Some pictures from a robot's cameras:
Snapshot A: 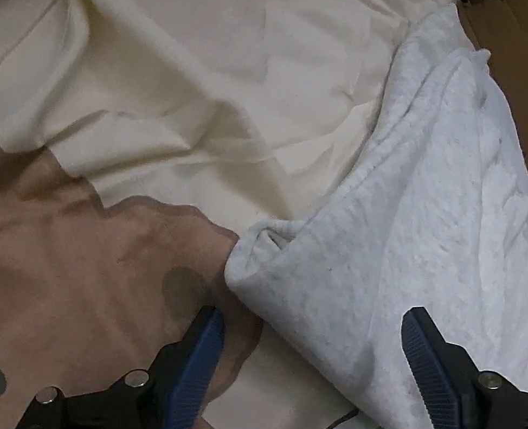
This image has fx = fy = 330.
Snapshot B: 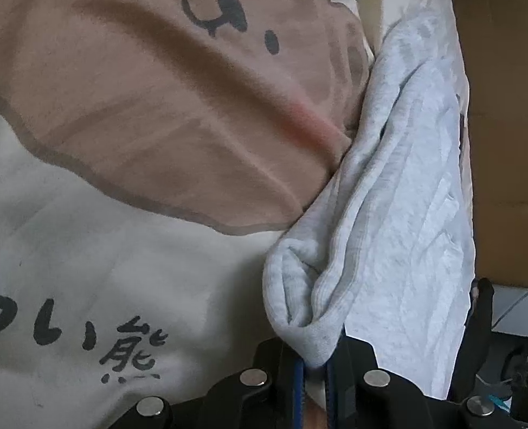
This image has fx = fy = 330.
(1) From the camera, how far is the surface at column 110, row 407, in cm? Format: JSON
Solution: {"result_cm": 8.1}
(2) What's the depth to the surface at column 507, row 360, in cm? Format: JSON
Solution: {"result_cm": 87.6}
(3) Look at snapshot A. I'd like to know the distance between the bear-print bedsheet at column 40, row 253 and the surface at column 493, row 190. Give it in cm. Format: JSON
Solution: {"result_cm": 31.2}
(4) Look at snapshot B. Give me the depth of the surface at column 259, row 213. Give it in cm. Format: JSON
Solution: {"result_cm": 12.7}
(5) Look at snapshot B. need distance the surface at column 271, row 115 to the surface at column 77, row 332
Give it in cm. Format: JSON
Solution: {"result_cm": 9.9}
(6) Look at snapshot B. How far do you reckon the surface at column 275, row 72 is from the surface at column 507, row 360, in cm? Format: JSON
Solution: {"result_cm": 128.0}
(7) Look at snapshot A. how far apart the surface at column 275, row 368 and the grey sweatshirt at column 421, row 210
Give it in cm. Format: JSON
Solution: {"result_cm": 11.4}
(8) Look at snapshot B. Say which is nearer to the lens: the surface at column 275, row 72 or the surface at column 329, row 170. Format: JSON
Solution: {"result": "surface at column 275, row 72"}
